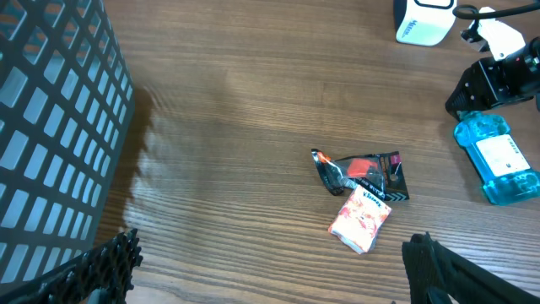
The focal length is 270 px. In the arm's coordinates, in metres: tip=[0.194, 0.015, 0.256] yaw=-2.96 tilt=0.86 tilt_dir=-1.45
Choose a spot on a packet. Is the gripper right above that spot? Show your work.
Packet: at (372, 171)
Where the gripper would land: (254, 264)
Error right in the image ≈ 0.161 m
Error up in the image ≈ 0.121 m
Image right, in the arm's axes = (cos(yaw), sin(yaw)) = (cos(-2.96), sin(-2.96)) = (-0.984, -0.181)
Image up, in the arm's axes = (-sin(yaw), cos(yaw)) = (0.181, -0.984)
Move = error right × image right + error up × image up = 0.161 × (-0.984, -0.181) + 0.121 × (0.181, -0.984) = (-0.137, -0.148) m
Target = tip + move = (0.194, 0.015) + (-0.137, -0.148) = (0.057, -0.133) m
Distance to move = √((-0.137)² + (-0.148)²) = 0.202 m
Lined up (within 0.02 m)? 0.202 ≥ 0.02, so no
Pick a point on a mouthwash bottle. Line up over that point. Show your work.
Mouthwash bottle: at (510, 180)
Where the gripper would land: (254, 264)
Error right in the image ≈ 0.359 m
Error up in the image ≈ 0.111 m
Image right, in the arm's axes = (cos(yaw), sin(yaw)) = (cos(-2.96), sin(-2.96)) = (-0.984, -0.181)
Image up, in the arm's axes = (-sin(yaw), cos(yaw)) = (0.181, -0.984)
Move = error right × image right + error up × image up = 0.359 × (-0.984, -0.181) + 0.111 × (0.181, -0.984) = (-0.333, -0.174) m
Target = tip + move = (0.194, 0.015) + (-0.333, -0.174) = (-0.139, -0.159) m
Distance to move = √((-0.333)² + (-0.174)²) = 0.376 m
Lined up to begin with (within 0.02 m)? 0.376 ≥ 0.02, so no
